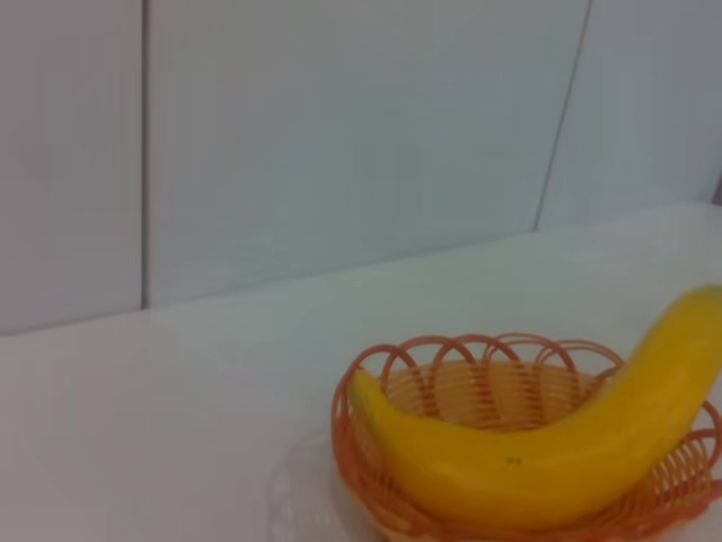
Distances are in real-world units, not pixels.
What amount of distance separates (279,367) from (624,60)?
451 mm

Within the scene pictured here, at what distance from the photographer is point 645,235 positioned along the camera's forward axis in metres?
0.713

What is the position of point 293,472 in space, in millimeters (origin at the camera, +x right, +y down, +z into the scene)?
(-27, 91, 316)

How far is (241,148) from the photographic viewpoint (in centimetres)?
42.7

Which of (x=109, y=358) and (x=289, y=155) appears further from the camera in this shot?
(x=289, y=155)

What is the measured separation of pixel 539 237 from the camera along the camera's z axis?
0.665 meters

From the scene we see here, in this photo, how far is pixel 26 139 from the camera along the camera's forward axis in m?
0.351

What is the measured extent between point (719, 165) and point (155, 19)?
73.1 cm

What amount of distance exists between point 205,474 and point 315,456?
0.169 feet

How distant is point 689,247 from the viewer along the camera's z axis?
0.697m

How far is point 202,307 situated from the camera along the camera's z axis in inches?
17.72

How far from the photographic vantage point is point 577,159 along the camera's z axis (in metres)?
0.658

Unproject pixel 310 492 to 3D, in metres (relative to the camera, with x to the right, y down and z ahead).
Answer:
(-0.019, 0.097, 0.306)

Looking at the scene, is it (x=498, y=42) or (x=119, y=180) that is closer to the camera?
(x=119, y=180)

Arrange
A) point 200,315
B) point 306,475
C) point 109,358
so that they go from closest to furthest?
point 306,475 → point 109,358 → point 200,315

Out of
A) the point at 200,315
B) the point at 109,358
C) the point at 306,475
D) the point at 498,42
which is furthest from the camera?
the point at 498,42

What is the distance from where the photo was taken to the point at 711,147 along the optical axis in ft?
2.665

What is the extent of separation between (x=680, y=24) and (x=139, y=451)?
0.626 m

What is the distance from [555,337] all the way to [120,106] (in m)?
0.313

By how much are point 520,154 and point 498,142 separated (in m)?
0.036

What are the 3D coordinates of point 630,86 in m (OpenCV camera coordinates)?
(0.262, -0.178, 0.657)

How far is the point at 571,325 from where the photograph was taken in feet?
1.624

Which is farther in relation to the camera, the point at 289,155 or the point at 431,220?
the point at 431,220
